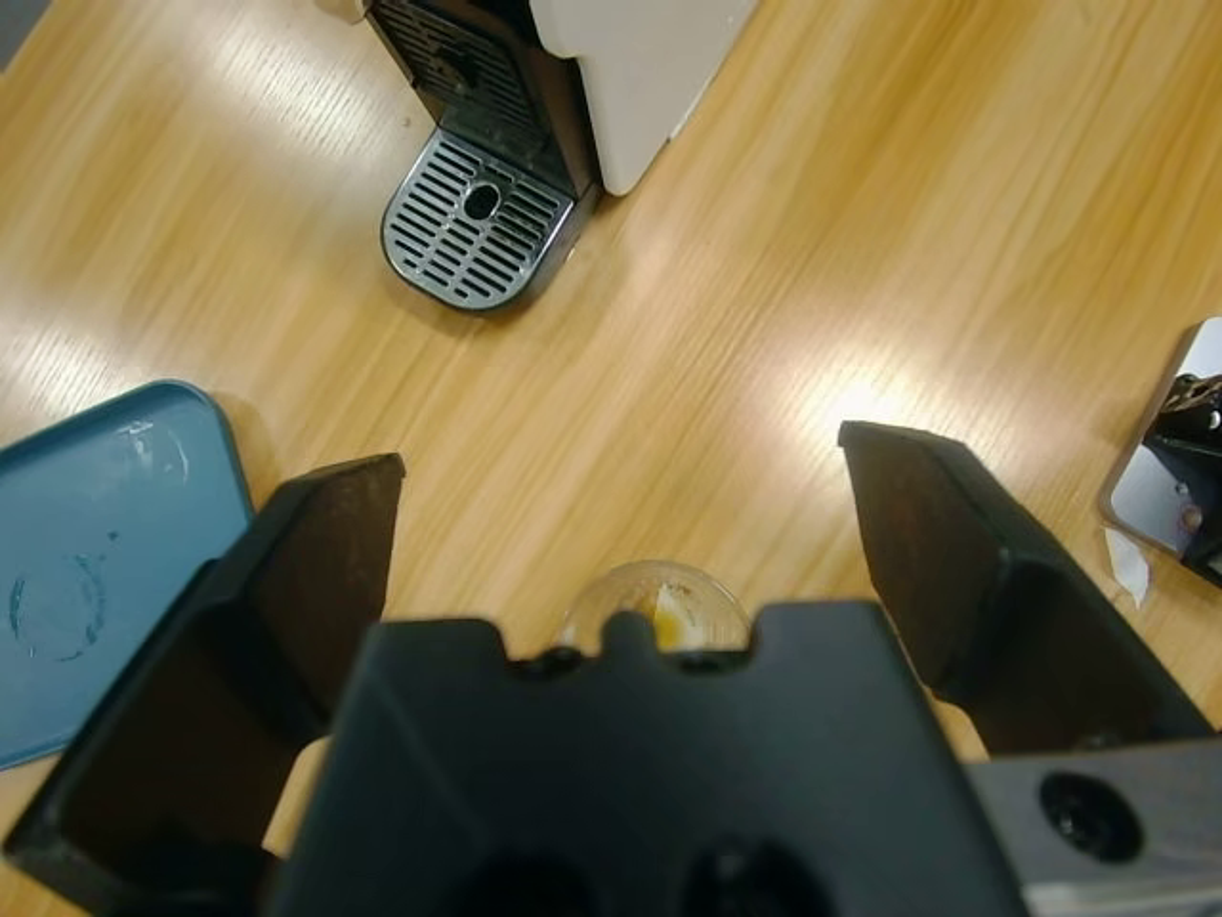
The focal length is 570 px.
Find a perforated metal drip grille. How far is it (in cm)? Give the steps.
Position in the image: (468, 230)
Endpoints: (432, 292), (505, 162)
Apparent size = √((505 - 432)² + (292 - 162)²) = 149 px
Physical size ≈ 7.2 cm
Distance = focal length × physical size / apparent size = 570 × 7.2 / 149 = 27.5 cm
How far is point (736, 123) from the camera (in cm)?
29.1
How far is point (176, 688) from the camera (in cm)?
6.7
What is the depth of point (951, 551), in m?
0.086
